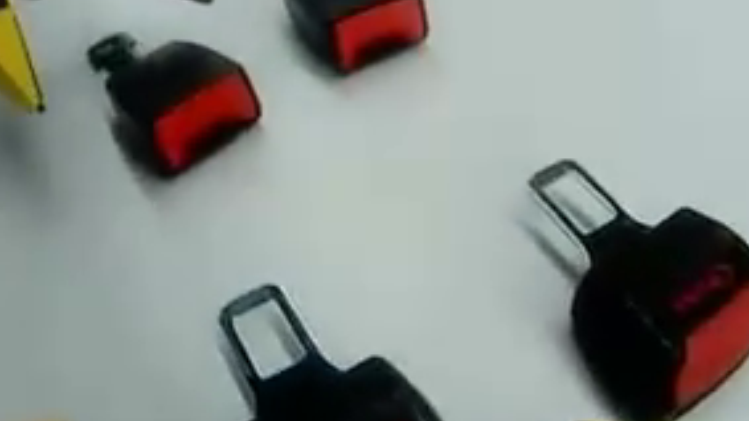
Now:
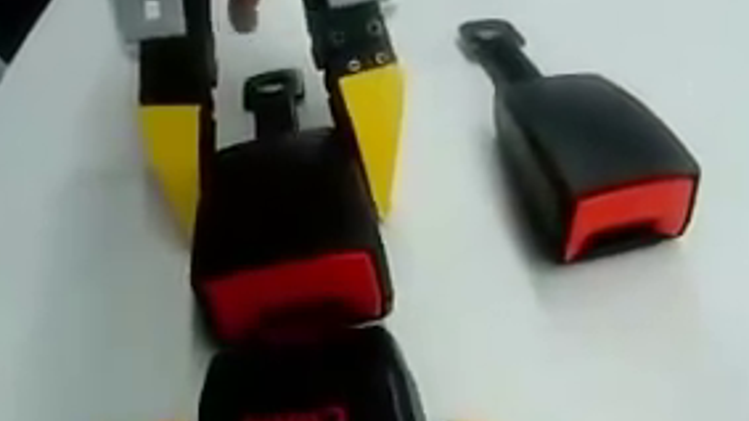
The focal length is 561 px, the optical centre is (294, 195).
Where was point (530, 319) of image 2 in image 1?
[329, 106]
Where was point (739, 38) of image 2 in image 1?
out of view
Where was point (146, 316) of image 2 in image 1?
[79, 189]
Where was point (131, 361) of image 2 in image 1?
[76, 215]
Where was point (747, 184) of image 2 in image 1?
[481, 1]
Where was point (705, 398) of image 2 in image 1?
[462, 115]
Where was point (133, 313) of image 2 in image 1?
[69, 191]
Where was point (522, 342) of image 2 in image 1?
[327, 119]
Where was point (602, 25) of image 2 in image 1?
out of view
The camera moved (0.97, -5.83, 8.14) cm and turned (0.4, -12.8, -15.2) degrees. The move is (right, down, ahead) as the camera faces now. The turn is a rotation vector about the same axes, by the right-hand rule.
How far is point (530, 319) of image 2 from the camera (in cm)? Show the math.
Match in image 1: (329, 106)
Lens distortion: too large to triangulate
Depth: about 14.3 cm
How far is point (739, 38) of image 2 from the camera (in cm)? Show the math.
Match in image 1: out of view, so can't triangulate
Depth: about 22.3 cm
